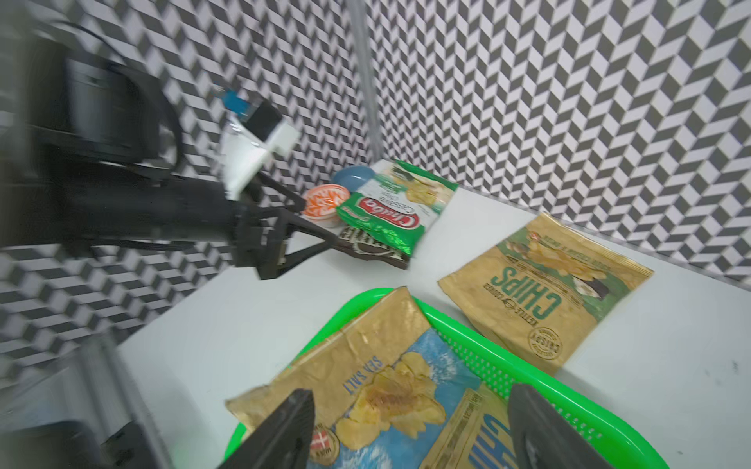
Query: Estimate how much forward motion is left before the fingertips come level with the brown bag @ (x=538, y=290). Answer in inches.
Result: The brown bag @ (x=538, y=290) is 12.2 inches ahead.
Query: how much to nudge the hand left or right for the brown bag @ (x=538, y=290)
Answer in inches.
Result: Close to 9.7 inches right.
